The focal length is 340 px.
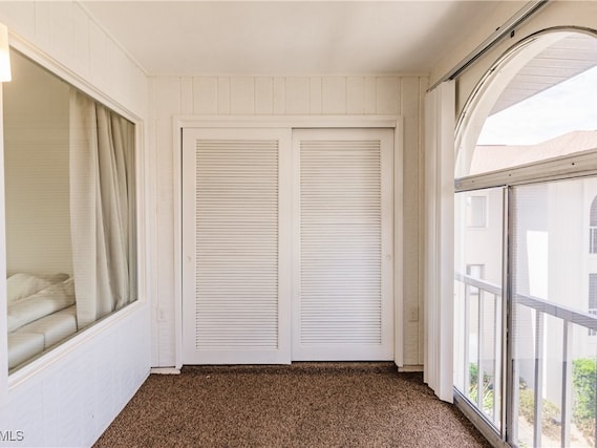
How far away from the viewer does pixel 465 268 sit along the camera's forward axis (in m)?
2.44

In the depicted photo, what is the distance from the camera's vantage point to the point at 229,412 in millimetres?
2230

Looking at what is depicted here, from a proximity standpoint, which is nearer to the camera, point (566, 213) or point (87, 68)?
point (566, 213)

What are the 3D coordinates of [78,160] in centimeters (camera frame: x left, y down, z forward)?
(123, -36, 183)

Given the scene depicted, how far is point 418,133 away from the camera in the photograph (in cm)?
286

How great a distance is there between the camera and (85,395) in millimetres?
1795

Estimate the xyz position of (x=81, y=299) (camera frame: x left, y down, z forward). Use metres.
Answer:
(1.22, 0.43, 1.84)

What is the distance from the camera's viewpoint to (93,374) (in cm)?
188

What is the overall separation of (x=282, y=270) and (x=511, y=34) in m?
2.13

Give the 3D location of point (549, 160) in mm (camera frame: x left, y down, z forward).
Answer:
(-1128, -289, 1557)

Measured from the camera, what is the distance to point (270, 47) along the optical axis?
7.62 ft

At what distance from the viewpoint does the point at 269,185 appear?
2825mm

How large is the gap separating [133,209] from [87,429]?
1461mm

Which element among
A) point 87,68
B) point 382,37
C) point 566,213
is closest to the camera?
point 566,213

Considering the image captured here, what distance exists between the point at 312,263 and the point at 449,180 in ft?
4.07

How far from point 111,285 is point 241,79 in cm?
188

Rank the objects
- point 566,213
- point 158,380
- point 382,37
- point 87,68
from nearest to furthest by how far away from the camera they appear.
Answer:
point 566,213
point 87,68
point 382,37
point 158,380

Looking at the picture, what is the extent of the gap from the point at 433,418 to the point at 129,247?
243cm

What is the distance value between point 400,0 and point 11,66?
189cm

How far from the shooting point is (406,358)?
288 centimetres

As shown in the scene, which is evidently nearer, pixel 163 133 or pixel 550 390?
pixel 550 390

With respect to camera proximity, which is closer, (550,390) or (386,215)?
(550,390)

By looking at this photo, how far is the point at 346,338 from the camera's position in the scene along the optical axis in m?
2.90
